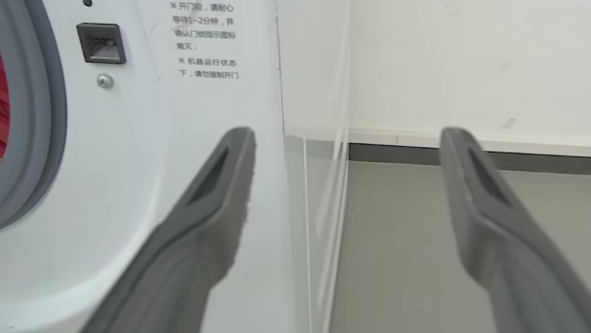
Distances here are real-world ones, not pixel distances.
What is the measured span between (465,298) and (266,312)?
0.451 metres

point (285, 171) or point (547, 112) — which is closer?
point (285, 171)

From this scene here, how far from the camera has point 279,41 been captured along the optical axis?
221mm

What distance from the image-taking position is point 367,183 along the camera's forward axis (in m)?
0.917

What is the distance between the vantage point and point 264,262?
307 millimetres

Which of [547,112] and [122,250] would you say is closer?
[122,250]

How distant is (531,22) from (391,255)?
461mm

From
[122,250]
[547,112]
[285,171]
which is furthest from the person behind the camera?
[547,112]

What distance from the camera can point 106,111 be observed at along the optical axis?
0.924 ft

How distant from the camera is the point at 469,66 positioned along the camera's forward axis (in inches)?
32.11

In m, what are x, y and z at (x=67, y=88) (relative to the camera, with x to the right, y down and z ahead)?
(-0.132, -0.046, 0.279)

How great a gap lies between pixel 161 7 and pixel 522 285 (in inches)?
7.72

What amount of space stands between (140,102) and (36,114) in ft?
0.226

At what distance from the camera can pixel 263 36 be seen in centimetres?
21.6

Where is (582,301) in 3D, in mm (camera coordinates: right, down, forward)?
(42, 20, 66)

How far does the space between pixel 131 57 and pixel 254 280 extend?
15.9cm

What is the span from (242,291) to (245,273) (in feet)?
0.060

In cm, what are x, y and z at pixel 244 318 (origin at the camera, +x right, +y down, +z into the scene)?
(-3.5, 10.5, 34.3)

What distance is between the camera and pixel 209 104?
0.242 metres

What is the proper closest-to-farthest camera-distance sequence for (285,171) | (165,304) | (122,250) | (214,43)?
(165,304), (214,43), (285,171), (122,250)

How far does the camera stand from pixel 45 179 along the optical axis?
0.326 meters

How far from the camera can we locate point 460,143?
100 millimetres

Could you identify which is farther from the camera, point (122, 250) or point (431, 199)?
point (431, 199)
